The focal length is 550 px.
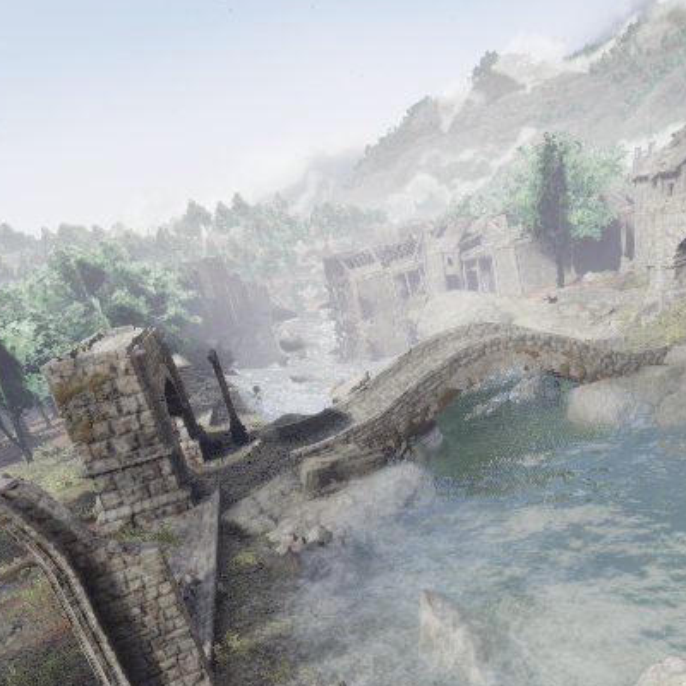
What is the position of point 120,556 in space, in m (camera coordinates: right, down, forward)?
(-3.78, 3.73, 9.63)

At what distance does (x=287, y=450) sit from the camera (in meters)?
24.5

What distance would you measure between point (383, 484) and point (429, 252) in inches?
2111

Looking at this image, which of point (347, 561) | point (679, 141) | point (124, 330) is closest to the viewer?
point (347, 561)

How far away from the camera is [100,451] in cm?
1945

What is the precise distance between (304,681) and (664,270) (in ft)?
102

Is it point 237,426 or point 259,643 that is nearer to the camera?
point 259,643

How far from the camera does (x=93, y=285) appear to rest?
1921 inches

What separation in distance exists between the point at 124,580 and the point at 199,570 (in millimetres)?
6626

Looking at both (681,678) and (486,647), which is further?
(486,647)

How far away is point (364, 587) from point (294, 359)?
4658 cm

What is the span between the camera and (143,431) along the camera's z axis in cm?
1959

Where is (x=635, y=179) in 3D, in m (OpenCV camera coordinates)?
(22.83, -12.59, 42.13)

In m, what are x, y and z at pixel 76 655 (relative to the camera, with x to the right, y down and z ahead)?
(-6.09, 7.26, 12.70)

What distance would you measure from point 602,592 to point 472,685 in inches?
210

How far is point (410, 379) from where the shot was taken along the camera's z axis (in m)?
25.8

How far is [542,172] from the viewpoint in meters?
45.8

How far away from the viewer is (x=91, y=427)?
63.3 feet

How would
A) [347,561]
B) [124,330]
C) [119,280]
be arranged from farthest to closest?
[119,280] → [124,330] → [347,561]

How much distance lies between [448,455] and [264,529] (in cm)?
998

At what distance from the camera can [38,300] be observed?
4869 centimetres

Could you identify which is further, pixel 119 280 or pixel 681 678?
pixel 119 280

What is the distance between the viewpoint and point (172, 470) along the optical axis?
65.5 feet
